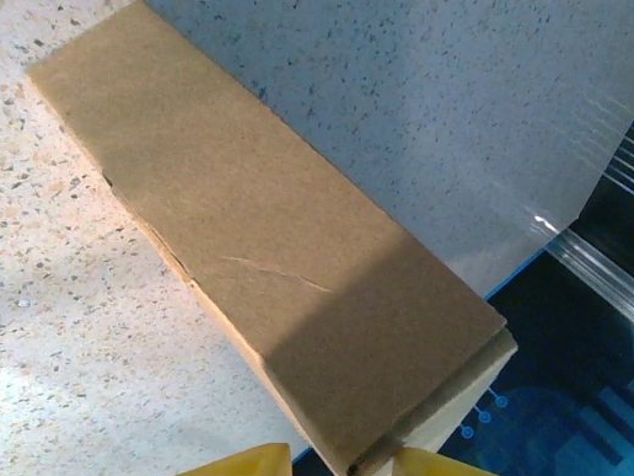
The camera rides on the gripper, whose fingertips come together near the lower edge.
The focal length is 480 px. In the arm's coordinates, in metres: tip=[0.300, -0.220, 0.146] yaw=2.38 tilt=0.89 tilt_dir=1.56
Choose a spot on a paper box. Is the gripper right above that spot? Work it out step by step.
Paper box: pixel (296, 269)
Going straight down, the gripper lands at: (55, 106)
Gap right in the image ≈ 0.016 m
Gap up in the image ≈ 0.018 m (measured in the arm's xy plane; from this camera angle, the point appears below the landing spot)
Image right, in the arm's axes = (cos(yaw), sin(yaw)) = (cos(2.38), sin(2.38)) = (-0.724, 0.690)
Image up, in the arm's axes = (-sin(yaw), cos(yaw)) = (-0.690, -0.724)
Move = gap right · image right + gap up · image up = 0.016 · (-0.724, 0.690) + 0.018 · (-0.690, -0.724) = (-0.024, -0.002) m
Target = tip + move = (0.300, -0.220) + (-0.024, -0.002) = (0.276, -0.222) m
Length of the move = √((-0.024)² + (-0.002)²) = 0.024 m
Lined up (within 0.02 m)? 0.024 ≥ 0.02, so no
